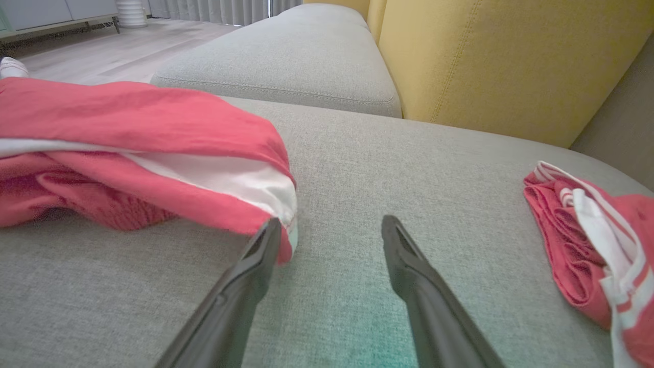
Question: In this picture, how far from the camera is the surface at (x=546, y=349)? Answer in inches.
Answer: about 4.7 inches

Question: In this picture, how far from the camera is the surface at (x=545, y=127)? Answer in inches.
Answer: about 16.8 inches

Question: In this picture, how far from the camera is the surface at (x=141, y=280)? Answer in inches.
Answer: about 4.9 inches

